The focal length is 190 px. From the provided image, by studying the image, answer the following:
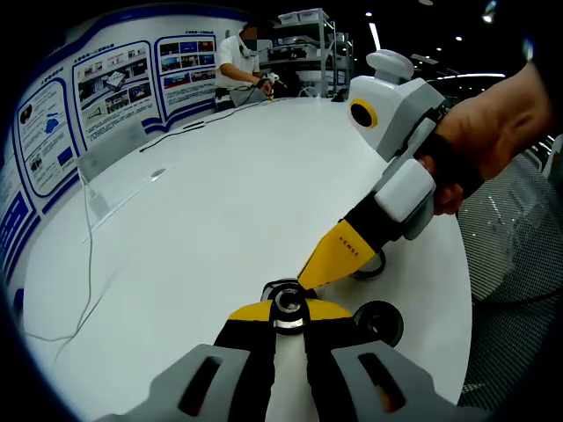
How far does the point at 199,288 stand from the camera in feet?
0.507

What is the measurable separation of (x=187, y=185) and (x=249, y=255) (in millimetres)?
215

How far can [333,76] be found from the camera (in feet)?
7.444

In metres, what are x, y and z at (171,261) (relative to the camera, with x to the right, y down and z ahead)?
(-0.130, 0.051, 0.179)

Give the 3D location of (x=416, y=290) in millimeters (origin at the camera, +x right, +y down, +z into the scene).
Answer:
(123, 70, 134)

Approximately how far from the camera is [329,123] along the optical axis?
571 millimetres

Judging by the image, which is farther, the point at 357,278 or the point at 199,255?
the point at 199,255

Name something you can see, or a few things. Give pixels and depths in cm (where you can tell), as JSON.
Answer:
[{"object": "loose black rubber ring", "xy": [369, 266]}, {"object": "small metal wheel", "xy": [288, 300], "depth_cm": 12.4}]

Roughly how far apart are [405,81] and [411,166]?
9.1 cm

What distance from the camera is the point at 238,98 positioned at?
1264 mm

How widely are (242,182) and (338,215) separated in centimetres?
16.4

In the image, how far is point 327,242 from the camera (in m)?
0.099

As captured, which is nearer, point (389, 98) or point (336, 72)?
point (389, 98)

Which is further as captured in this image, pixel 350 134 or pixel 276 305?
pixel 350 134

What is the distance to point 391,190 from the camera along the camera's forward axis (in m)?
0.082

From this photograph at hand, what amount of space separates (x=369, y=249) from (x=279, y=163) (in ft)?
0.924

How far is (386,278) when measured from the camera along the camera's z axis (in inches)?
5.93

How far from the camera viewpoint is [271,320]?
8.7cm
